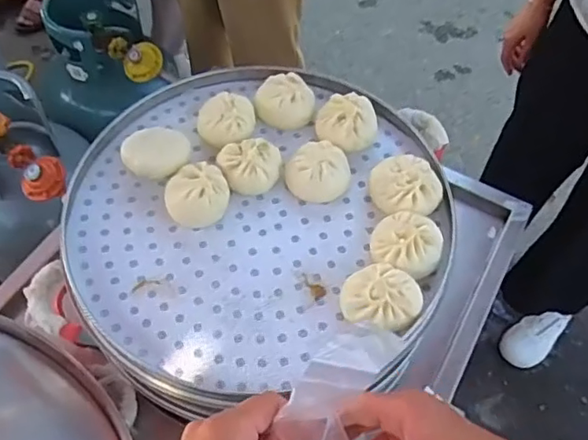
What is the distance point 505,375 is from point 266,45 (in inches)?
41.11

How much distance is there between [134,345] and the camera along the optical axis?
0.61 m

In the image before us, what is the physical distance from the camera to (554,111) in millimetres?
1039

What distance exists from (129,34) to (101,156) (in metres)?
0.57

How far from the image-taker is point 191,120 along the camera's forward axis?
785mm

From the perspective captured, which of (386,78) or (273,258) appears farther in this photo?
(386,78)

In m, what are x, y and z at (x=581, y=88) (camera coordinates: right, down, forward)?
(0.491, -0.225, 0.969)

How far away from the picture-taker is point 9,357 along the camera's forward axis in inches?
26.11

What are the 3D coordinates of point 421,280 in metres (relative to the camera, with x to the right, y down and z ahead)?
(0.151, 0.072, 0.667)

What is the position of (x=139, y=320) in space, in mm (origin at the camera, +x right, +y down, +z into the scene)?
(-172, 113, 627)

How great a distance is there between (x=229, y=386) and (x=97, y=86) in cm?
85.0

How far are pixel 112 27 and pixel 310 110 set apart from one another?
0.63 m

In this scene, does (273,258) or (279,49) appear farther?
(279,49)

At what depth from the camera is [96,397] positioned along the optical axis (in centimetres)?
68.0

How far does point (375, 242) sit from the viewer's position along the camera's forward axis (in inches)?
26.18

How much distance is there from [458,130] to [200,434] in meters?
1.70

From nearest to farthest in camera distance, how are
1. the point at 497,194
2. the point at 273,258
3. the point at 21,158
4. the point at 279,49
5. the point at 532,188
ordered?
the point at 273,258 < the point at 497,194 < the point at 21,158 < the point at 532,188 < the point at 279,49

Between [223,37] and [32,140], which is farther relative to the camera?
[223,37]

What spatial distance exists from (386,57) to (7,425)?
5.639 ft

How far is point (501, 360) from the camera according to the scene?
149.8 centimetres

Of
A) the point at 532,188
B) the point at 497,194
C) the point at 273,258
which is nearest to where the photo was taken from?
the point at 273,258

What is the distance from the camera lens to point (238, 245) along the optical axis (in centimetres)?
68.3

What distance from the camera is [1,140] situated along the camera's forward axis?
1039mm
